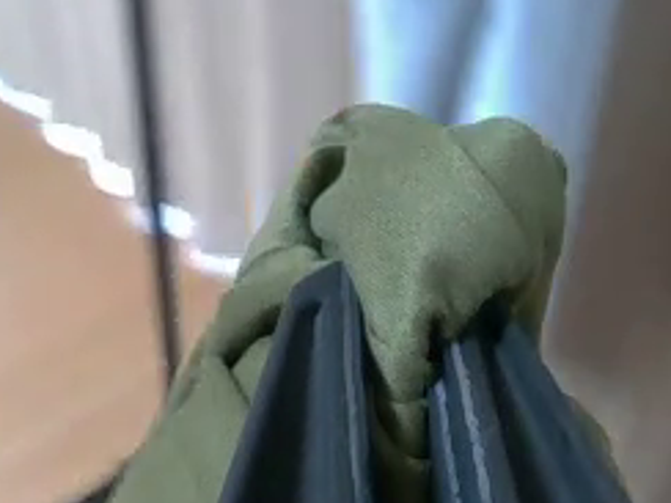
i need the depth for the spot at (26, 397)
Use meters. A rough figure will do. 1.21 m.
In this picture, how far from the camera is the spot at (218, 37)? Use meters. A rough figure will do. 1.10 m.
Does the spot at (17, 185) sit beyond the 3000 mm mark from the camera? No.
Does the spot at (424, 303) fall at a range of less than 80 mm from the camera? No.
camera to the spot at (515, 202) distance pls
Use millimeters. 123 mm.
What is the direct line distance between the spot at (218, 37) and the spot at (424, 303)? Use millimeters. 1034 mm.
